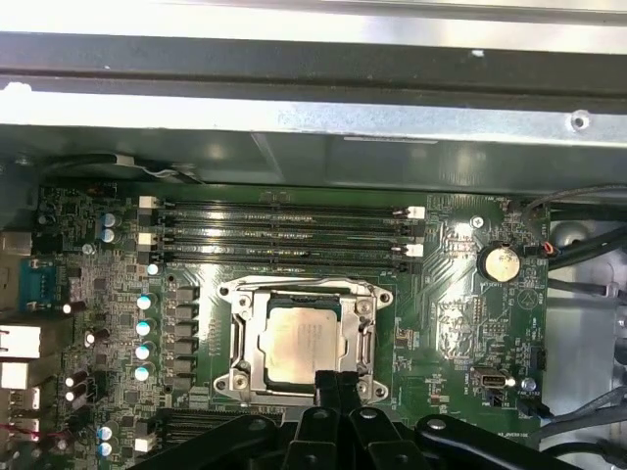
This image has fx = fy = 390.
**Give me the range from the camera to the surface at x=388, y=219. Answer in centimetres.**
22.5cm

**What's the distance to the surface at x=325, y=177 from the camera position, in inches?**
7.7in

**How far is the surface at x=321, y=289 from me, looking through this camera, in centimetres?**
22.6cm

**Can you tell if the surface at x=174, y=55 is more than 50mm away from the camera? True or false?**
true

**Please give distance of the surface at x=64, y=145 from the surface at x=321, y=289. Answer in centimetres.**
14.4cm

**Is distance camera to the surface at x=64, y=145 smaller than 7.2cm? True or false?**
false

